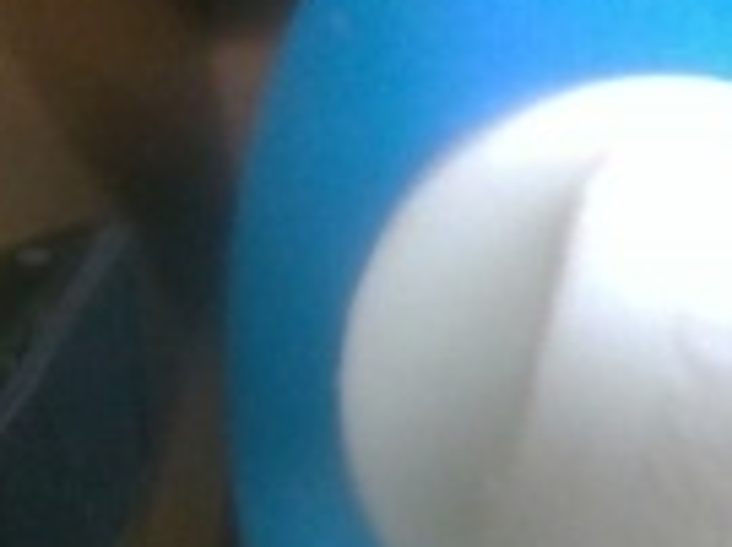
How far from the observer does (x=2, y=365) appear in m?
0.08

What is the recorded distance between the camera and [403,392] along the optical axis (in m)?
0.07

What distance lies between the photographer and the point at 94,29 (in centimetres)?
15.8

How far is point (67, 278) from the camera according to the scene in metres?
0.09

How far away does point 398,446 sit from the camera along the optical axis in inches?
2.77

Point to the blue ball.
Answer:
[566,305]

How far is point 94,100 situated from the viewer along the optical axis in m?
0.15
